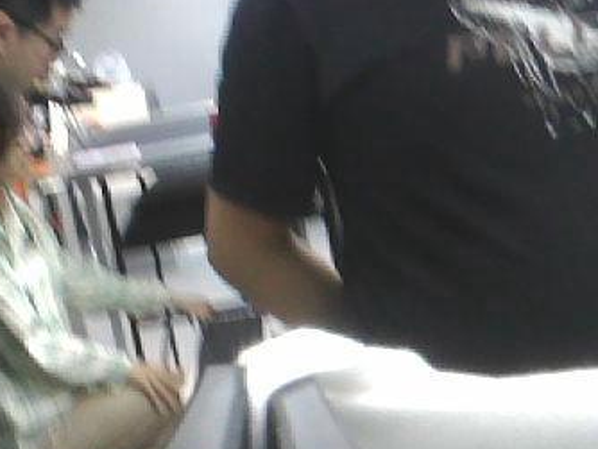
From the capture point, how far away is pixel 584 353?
65.4cm

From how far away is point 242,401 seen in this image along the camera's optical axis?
10.4cm

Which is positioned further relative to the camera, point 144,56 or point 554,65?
point 144,56

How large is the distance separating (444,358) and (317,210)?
0.499ft

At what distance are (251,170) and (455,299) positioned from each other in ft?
0.599

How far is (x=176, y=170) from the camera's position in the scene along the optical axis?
7.426 ft

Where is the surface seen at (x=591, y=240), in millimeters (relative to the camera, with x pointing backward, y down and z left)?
(-631, 11, -203)

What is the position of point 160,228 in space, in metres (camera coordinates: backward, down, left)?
(-2.253, 0.009, 0.356)

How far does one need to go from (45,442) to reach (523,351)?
989 millimetres

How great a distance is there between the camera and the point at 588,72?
617 mm

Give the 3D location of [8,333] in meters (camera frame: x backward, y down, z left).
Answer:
(-1.364, 0.170, 0.452)

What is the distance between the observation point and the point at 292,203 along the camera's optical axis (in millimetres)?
702

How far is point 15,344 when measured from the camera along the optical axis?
1372 mm

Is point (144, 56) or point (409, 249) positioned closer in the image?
point (409, 249)

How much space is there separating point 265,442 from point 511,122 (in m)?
0.544

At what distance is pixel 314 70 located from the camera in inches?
25.16

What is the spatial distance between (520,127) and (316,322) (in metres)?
0.236

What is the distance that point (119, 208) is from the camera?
2.246 m

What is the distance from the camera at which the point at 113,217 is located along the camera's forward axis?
7.310ft

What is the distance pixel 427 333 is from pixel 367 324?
52 millimetres
